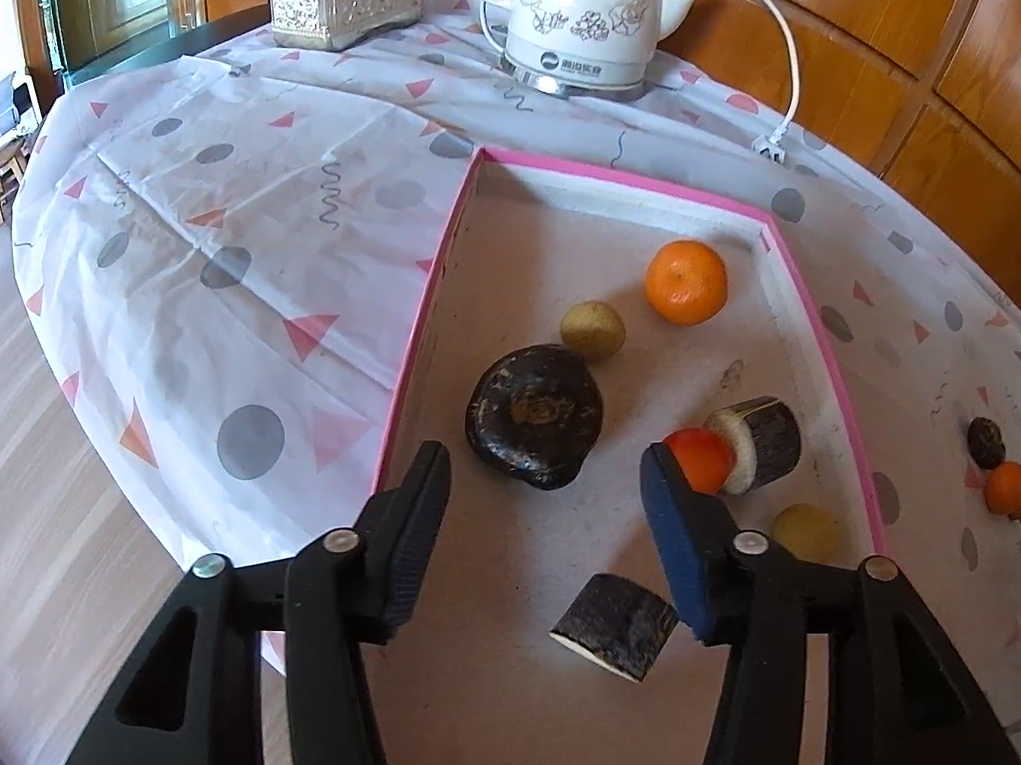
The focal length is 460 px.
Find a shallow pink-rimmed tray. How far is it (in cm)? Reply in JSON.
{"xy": [427, 317], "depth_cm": 17.1}
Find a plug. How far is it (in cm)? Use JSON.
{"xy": [771, 144], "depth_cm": 36.6}
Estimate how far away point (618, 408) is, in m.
0.187
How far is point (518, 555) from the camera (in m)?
0.142
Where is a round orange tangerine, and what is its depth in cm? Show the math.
Location: (685, 283)
Edges: (654, 312), (718, 253)
Span in pixels = sqrt((718 - 654)^2 + (312 - 253)^2) = 87 px
Actual span ≈ 4.1 cm
Depth = focal length * actual span / span in pixels = 460 * 4.1 / 87 = 21.7 cm
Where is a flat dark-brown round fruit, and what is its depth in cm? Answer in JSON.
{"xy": [534, 416], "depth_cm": 15.0}
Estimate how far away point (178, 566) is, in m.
0.133
